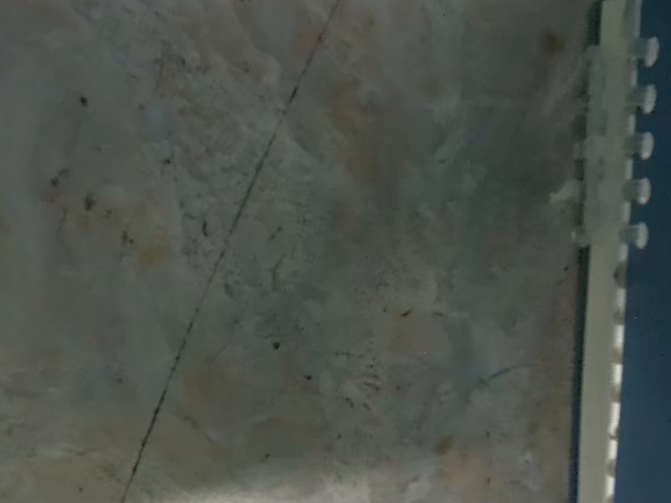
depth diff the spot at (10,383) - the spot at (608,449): -48 millimeters
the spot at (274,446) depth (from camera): 130 millimeters
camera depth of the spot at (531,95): 149 millimeters
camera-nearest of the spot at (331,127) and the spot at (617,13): The spot at (331,127)
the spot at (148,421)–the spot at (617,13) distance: 140 millimeters
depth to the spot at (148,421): 120 millimeters
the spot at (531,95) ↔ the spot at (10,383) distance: 131 millimeters
